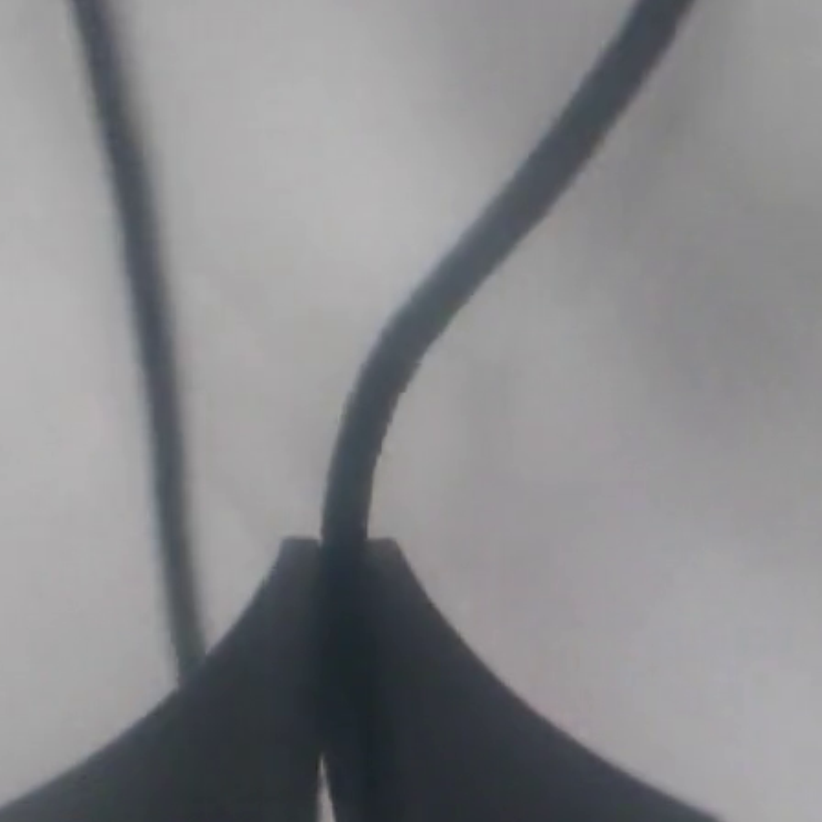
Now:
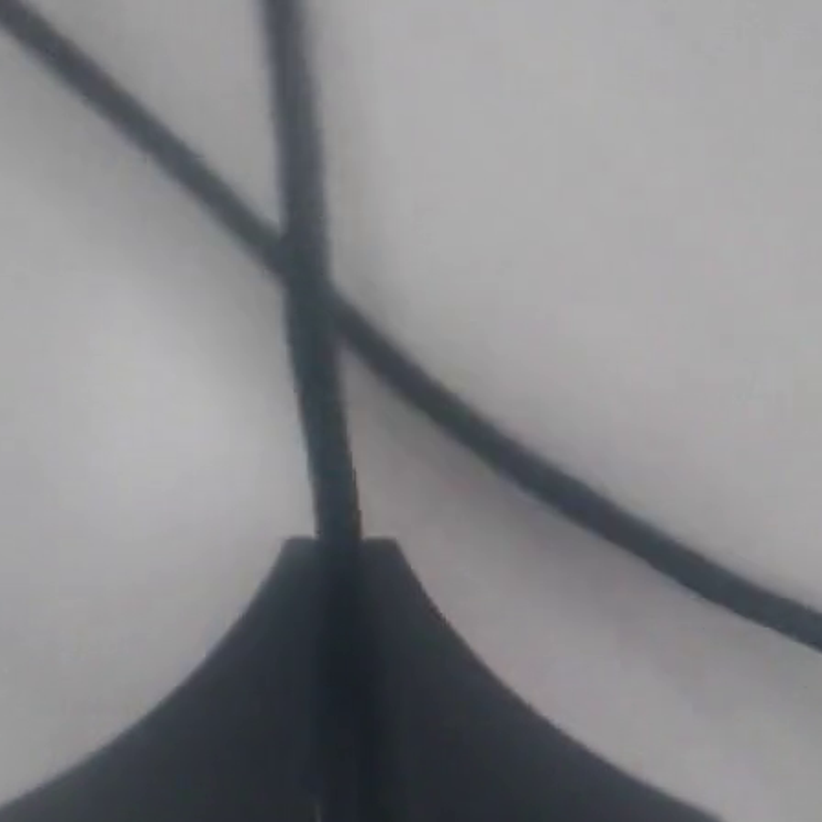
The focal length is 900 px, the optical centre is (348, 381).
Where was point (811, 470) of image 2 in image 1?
out of view
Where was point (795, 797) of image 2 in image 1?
out of view
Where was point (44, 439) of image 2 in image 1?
[433, 404]
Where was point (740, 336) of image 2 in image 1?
out of view
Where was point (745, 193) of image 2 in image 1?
out of view
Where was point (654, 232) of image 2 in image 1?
out of view
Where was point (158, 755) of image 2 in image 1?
on the gripper
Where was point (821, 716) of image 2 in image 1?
out of view
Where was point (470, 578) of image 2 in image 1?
out of view
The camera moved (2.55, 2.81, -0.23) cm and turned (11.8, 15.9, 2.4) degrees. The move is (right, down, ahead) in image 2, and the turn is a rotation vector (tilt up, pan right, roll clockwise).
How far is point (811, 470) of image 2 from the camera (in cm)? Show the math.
In image 1: out of view, so can't triangulate
Depth ≈ 17.0 cm
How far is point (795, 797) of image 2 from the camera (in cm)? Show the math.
In image 1: out of view, so can't triangulate
Depth ≈ 16.8 cm
